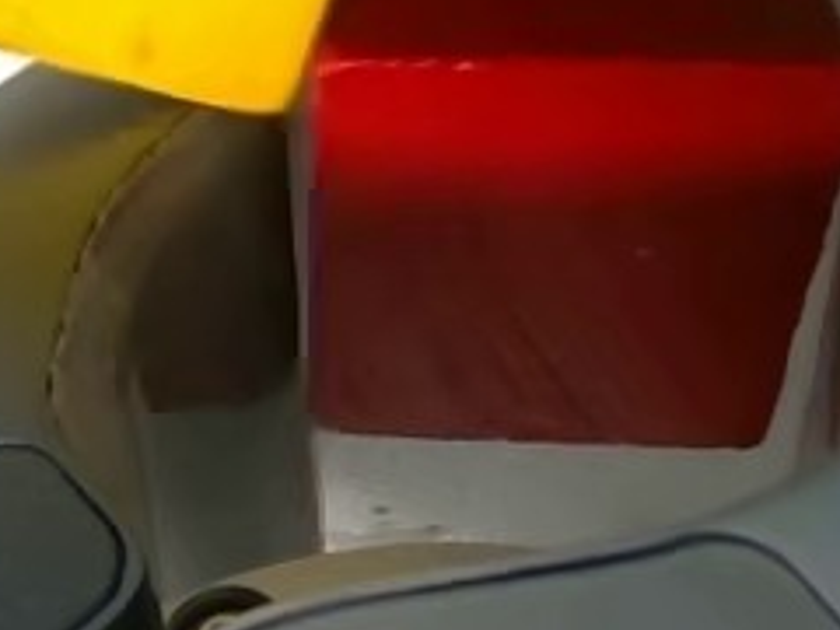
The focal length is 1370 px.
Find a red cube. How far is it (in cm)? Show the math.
Location: (568, 187)
Endpoints: (309, 107), (818, 261)
Apparent span = √((818 - 309)² + (261 - 107)²) = 532 px
Actual span ≈ 4.0 cm
Distance = focal length · actual span / apparent span = 1370 · 4.0 / 532 = 10.3 cm
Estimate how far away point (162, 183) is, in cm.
9.7
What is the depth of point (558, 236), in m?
0.103
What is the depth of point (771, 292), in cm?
10.4
